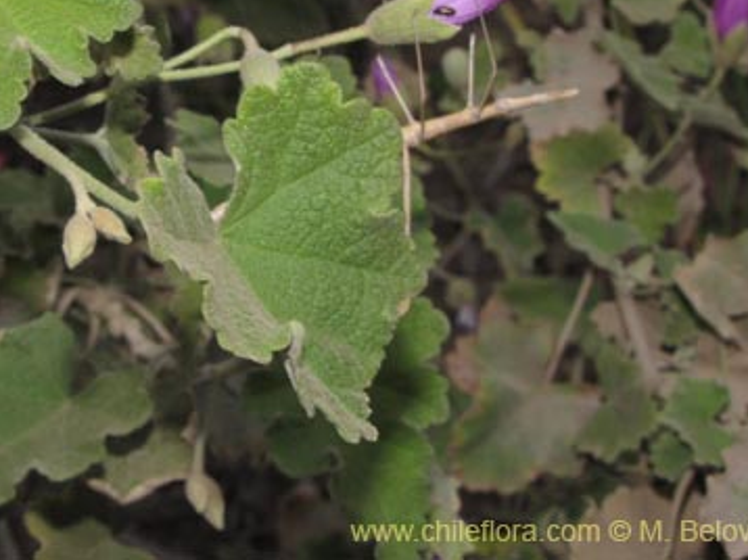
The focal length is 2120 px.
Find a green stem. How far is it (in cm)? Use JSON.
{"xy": [205, 67], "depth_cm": 33.9}
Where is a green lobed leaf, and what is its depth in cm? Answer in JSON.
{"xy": [299, 239], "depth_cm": 31.9}
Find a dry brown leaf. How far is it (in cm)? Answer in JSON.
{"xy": [569, 74], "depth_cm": 47.9}
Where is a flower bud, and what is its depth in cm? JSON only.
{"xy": [408, 19], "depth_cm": 34.5}
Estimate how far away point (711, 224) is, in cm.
56.9
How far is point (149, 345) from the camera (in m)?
0.417
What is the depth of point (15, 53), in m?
0.320
